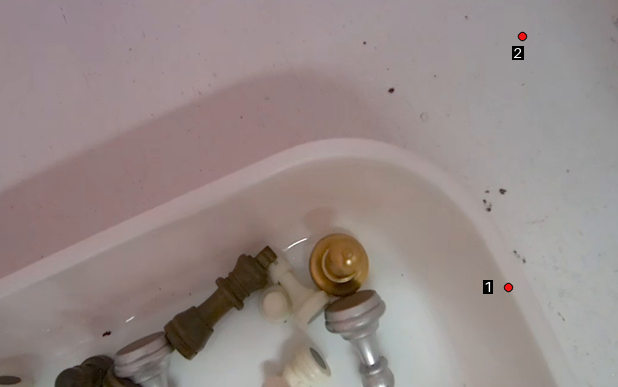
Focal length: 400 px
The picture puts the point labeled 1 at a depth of 121 millimetres.
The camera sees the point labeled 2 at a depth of 211 millimetres.
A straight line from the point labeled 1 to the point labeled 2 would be 139 millimetres long.
